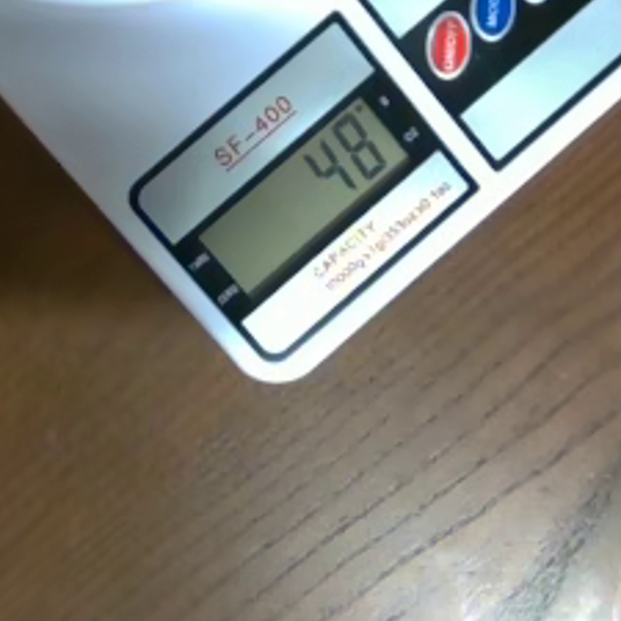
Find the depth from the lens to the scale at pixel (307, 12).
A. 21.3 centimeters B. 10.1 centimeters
A. 21.3 centimeters
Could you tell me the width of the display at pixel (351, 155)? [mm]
19 millimeters
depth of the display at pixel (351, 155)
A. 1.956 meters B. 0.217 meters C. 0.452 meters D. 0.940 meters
B. 0.217 meters
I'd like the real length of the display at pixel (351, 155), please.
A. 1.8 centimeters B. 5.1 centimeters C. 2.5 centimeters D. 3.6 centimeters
B. 5.1 centimeters
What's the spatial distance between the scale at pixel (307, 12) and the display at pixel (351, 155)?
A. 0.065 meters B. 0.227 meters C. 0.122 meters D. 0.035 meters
D. 0.035 meters
